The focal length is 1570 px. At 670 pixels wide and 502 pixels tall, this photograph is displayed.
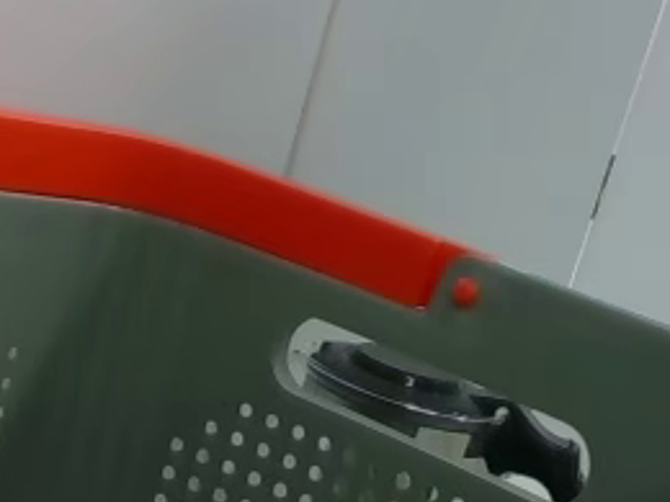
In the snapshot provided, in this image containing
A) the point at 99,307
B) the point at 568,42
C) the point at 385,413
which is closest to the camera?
the point at 99,307

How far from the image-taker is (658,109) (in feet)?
3.259

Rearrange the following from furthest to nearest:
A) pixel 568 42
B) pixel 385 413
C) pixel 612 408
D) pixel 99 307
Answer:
pixel 568 42, pixel 385 413, pixel 99 307, pixel 612 408

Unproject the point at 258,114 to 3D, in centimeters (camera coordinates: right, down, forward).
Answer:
(-3.1, -5.6, 65.2)

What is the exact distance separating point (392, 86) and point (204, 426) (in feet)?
0.877

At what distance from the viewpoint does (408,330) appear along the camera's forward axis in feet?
1.597

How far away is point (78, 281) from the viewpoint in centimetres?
51.1

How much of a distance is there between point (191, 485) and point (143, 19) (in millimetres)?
171

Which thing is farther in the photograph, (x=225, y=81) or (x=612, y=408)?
(x=225, y=81)

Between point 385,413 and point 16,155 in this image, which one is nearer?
point 16,155

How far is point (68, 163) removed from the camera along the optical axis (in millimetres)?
497

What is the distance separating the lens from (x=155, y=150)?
1.695ft

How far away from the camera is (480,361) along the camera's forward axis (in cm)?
47.3

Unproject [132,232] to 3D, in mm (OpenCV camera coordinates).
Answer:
(-66, -6, 517)

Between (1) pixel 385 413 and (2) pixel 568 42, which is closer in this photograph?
(1) pixel 385 413

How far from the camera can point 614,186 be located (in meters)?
1.007

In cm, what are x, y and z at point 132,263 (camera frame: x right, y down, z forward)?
(-6.6, 0.4, 51.8)

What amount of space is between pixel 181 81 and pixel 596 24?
383 mm

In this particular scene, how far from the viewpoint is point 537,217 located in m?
0.931

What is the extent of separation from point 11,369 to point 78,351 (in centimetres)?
2.4

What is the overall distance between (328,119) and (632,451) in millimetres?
293

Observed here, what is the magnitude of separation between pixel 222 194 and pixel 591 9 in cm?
44.7

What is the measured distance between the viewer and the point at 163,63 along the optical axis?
591 mm
